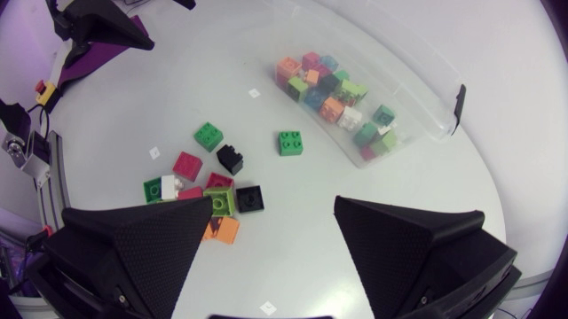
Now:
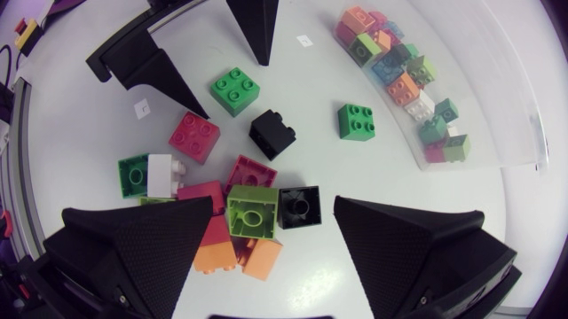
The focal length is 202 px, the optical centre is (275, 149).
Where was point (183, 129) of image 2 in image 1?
[180, 161]
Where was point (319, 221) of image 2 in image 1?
[262, 207]
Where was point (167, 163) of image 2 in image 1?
[171, 180]
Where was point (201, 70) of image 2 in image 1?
[188, 125]
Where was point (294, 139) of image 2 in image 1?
[240, 160]
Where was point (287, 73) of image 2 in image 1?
[241, 119]
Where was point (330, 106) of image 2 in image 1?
[272, 135]
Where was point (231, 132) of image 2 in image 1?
[208, 161]
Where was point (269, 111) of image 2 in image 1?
[225, 145]
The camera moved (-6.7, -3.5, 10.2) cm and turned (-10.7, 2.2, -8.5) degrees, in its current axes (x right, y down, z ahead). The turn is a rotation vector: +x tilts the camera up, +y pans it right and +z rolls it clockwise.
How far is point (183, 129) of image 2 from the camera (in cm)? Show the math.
Same point in image 1: (180, 161)
Lens distortion: too large to triangulate
Depth ≈ 14.9 cm
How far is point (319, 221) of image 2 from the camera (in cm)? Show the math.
Same point in image 1: (262, 207)
Lens distortion: small
Corrected for the turn = (262, 207) rotated by (10.7, -2.2, 8.5) degrees = (249, 165)
Shift in x = 249 - 319 = -70 px
Pixels from centre = 249 - 275 = -26 px
Depth = (focal length · move right - pixels from centre · move ahead) / shift = (202 · (-6.7) - (-26) · 10.2) / (-70) = (-1353.4 - (-265.2)) / (-70) = -1088.2 / (-70) = 15.5 cm
